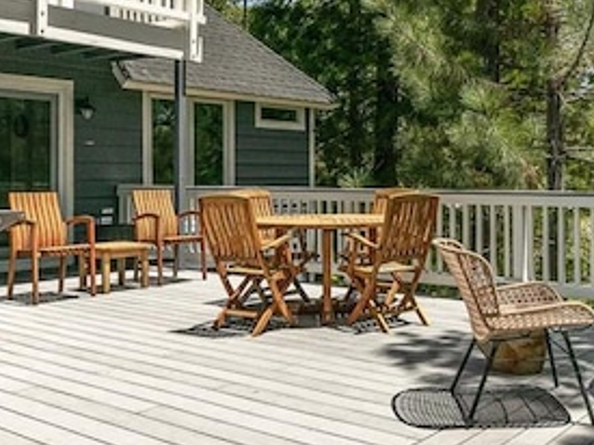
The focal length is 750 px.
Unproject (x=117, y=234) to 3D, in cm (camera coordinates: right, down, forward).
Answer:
(-219, 14, 991)

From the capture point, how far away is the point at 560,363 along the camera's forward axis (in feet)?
13.9

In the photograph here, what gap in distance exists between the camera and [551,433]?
306cm

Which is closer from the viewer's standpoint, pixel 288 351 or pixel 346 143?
pixel 288 351

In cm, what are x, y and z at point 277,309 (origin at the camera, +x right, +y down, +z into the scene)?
(-12, 63, 553)

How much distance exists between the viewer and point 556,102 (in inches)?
379

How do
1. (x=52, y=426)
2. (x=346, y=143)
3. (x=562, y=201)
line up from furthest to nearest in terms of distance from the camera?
(x=346, y=143), (x=562, y=201), (x=52, y=426)

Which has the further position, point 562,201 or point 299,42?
point 299,42

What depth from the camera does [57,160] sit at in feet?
31.0

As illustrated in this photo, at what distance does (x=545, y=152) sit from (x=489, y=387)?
22.3 feet

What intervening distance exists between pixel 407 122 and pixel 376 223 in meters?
8.75

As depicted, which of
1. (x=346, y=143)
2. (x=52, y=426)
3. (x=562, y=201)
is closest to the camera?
(x=52, y=426)

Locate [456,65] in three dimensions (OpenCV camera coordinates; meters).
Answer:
(2.25, -2.21, 10.24)

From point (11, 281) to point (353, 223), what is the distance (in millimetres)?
3646

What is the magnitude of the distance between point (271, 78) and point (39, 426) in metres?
8.93

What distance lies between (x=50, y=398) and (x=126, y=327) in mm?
1846

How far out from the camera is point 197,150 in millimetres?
11192

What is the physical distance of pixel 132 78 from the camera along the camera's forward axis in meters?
9.82

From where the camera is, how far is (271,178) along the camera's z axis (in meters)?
12.0

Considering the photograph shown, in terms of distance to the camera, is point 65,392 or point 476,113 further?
point 476,113

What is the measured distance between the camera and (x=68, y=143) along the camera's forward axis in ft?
31.1

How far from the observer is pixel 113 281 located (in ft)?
27.4

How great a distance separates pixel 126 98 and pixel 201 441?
759 centimetres
